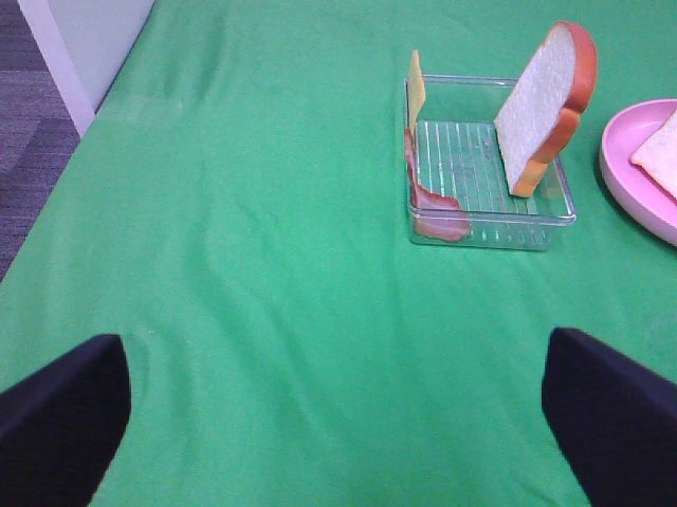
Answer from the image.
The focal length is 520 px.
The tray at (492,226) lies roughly 360 mm from the fingertips.
